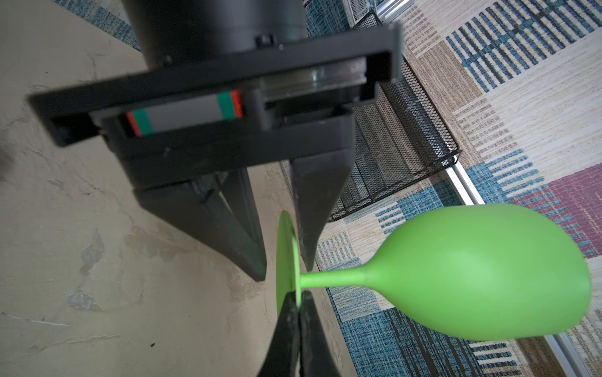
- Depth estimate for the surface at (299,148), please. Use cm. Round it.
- 6 centimeters.
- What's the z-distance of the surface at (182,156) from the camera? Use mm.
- It's roughly 60 millimeters from the lens.
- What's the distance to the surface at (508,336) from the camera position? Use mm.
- About 110 millimeters.
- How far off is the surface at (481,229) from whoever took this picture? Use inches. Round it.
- 5 inches or so.
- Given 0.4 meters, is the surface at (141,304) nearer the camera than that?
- yes
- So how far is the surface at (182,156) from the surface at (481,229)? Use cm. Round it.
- Straight line: 15 centimeters.
